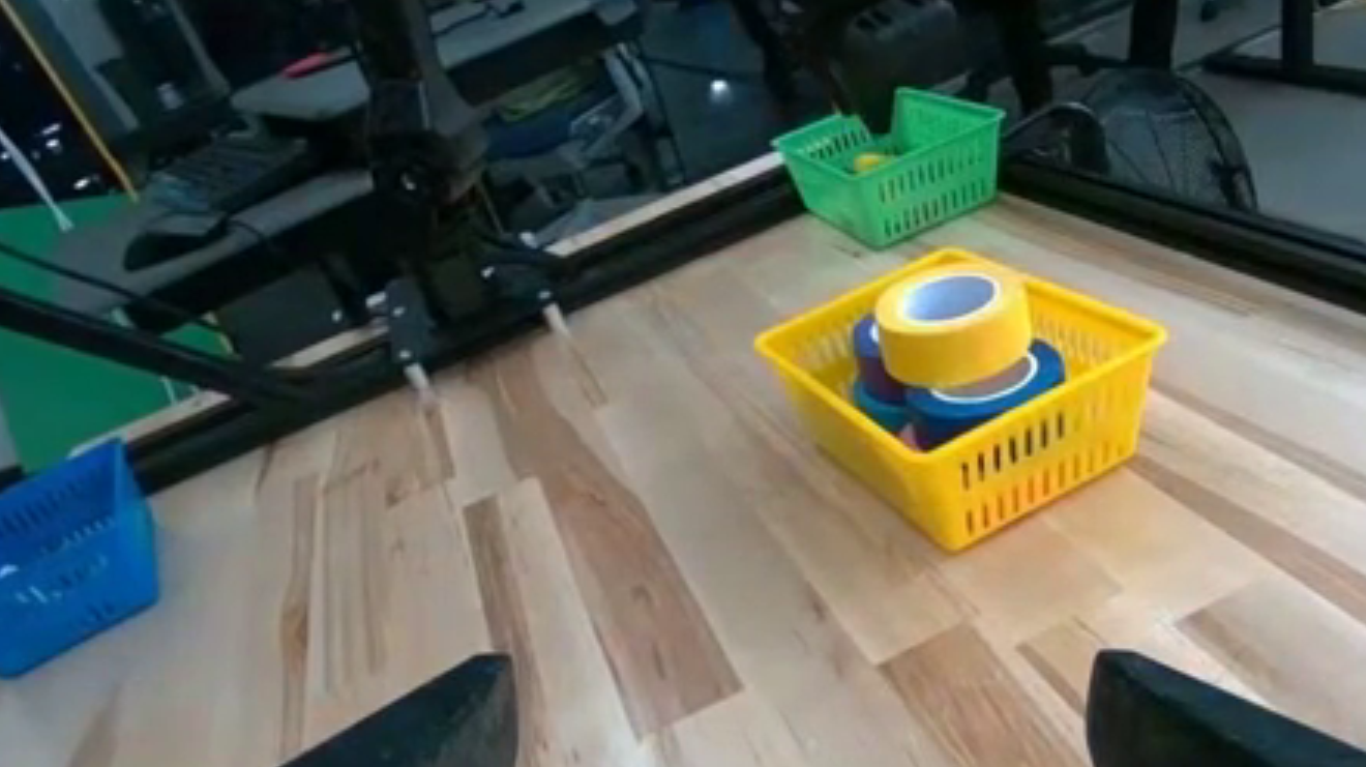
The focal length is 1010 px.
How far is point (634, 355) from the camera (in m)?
0.648
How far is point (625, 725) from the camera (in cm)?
37.4
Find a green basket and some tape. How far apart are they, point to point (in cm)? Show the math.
Green basket: pixel (886, 203), depth ≈ 64.6 cm
Tape: pixel (957, 305), depth ≈ 41.2 cm
Difference in the image plane ≈ 11.6 cm
Depth difference = 64.6 - 41.2 = 23.4 cm
Distance = √(difference in the image plane² + depth difference²) = √(11.6² + 23.4²) = 26.1 cm
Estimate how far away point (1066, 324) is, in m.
0.421
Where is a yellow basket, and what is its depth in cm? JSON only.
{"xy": [970, 485], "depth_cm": 37.1}
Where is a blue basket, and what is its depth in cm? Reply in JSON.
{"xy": [32, 597], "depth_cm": 54.3}
